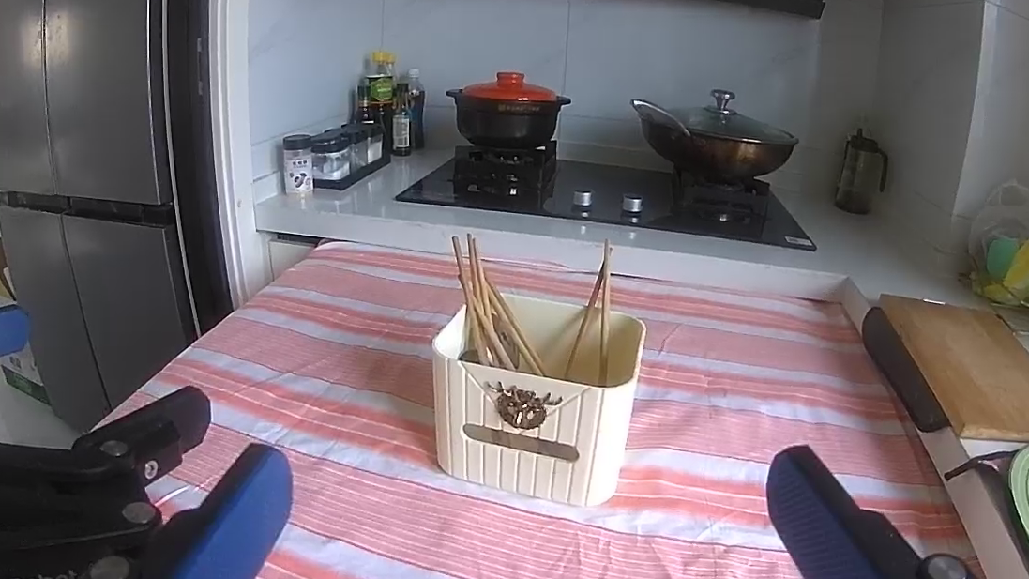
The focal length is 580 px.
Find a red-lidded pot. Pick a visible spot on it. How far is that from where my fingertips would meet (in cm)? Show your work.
Where the fingertips would meet: pixel (531, 434), depth: about 12.9 cm
Red-lidded pot: pixel (508, 112), depth: about 106.1 cm
Forward = object depth - fingertip depth = 106.1 - 12.9 = 93.2 cm
Right of the fingertips: about -3.5 cm
Down from the fingertips: about -34.5 cm
Distance = sqrt(forward^2 + right^2 + down^2) = sqrt(93.2^2 + (-3.5)^2 + (-34.5)^2) = 99.4 cm
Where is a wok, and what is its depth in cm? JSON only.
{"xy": [712, 142], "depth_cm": 94.6}
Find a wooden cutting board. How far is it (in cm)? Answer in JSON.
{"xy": [988, 383], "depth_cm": 48.6}
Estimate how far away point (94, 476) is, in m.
0.096
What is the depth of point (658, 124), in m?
1.005
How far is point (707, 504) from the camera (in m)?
0.452
